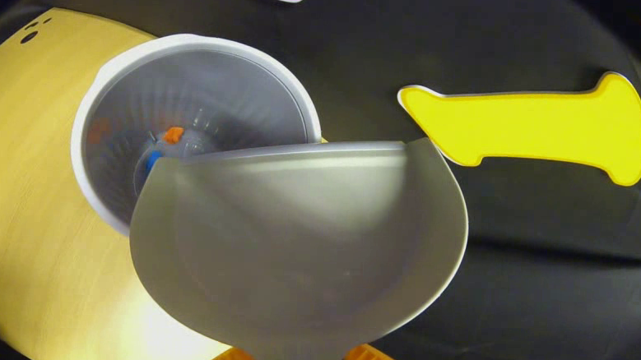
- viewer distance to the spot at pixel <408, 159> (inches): 7
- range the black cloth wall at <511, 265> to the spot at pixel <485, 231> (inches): 4
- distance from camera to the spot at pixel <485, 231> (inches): 17
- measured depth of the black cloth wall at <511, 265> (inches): 16
